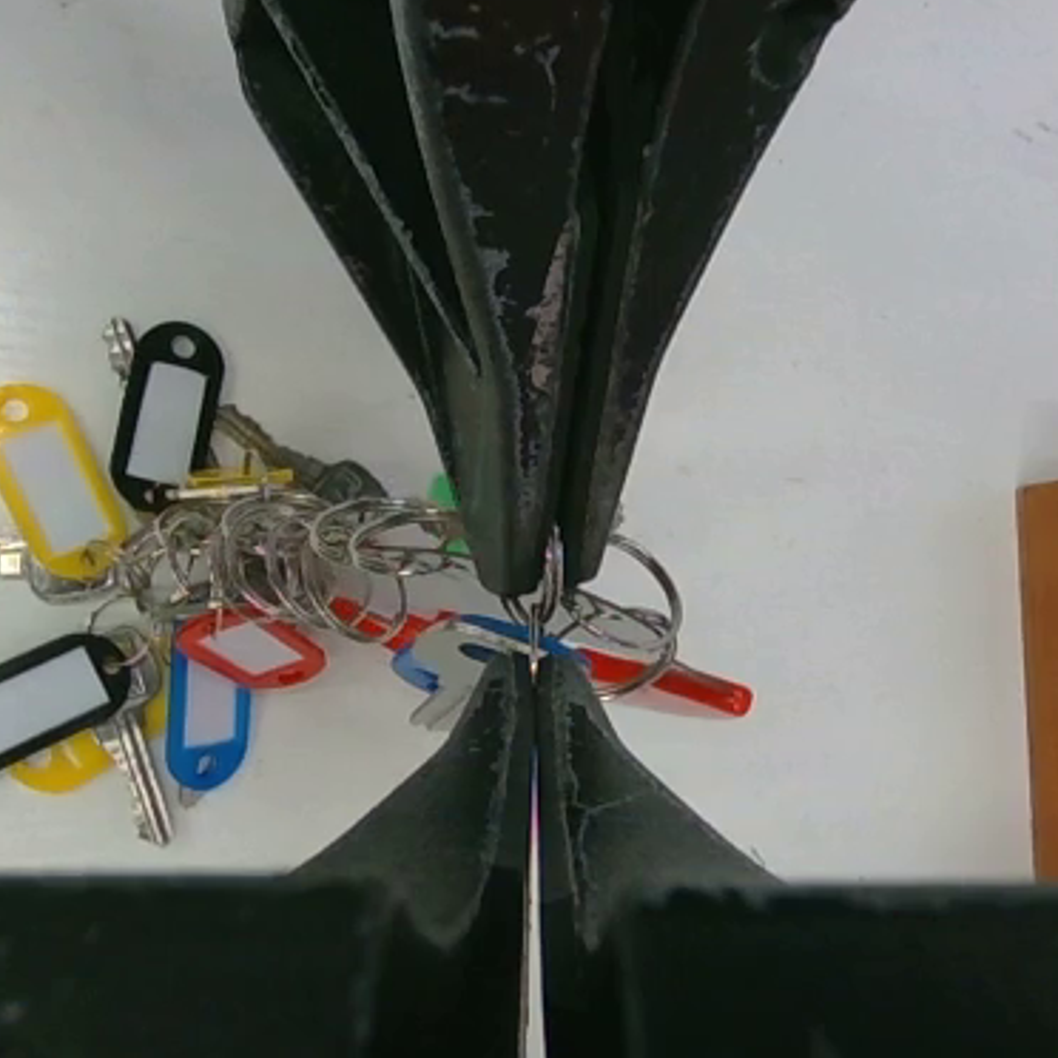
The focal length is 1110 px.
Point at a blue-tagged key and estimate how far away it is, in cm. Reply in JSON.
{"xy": [214, 709], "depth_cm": 27.2}
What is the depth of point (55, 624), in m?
0.261
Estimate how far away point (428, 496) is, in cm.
30.1
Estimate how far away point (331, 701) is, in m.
0.290
